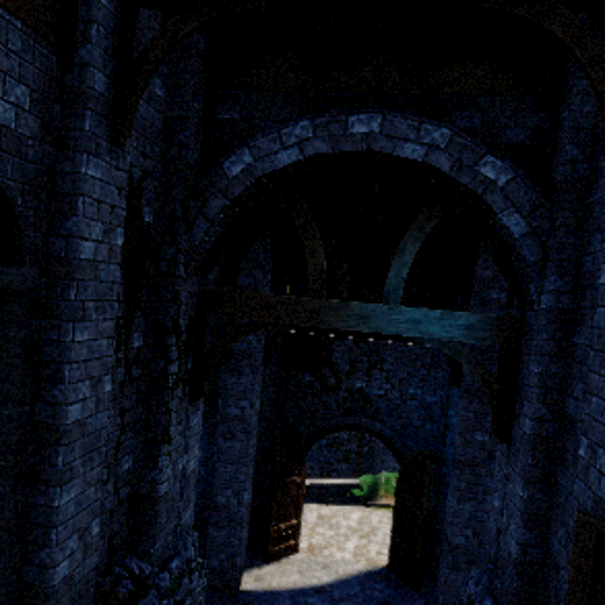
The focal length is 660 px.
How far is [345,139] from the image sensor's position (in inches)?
333

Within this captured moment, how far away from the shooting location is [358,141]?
27.7 ft

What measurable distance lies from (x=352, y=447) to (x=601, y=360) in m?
35.9

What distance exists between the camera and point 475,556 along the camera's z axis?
46.8 ft

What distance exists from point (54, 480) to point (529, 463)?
5.39m

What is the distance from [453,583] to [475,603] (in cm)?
583

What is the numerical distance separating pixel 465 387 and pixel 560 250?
677cm

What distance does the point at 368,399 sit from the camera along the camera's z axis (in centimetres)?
1783

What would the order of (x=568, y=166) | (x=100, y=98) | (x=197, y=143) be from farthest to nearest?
1. (x=197, y=143)
2. (x=568, y=166)
3. (x=100, y=98)

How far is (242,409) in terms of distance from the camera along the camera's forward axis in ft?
48.8

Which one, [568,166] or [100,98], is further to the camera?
[568,166]

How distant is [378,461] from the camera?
137ft

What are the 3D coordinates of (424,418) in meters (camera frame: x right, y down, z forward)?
(3.07, 3.03, 17.66)

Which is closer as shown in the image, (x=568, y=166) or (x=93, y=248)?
(x=93, y=248)

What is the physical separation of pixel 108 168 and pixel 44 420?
241cm

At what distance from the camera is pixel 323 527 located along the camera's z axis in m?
20.3

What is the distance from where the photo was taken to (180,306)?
8.72 meters

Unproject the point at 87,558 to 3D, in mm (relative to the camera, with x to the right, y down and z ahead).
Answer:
(-2189, 2591, 6398)

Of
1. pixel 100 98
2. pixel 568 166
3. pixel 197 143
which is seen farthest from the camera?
pixel 197 143

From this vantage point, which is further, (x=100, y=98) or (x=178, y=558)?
(x=178, y=558)

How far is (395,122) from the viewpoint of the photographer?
8381 millimetres

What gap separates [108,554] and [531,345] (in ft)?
18.8

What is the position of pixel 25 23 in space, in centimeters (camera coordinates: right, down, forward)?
(-216, -216, 496)
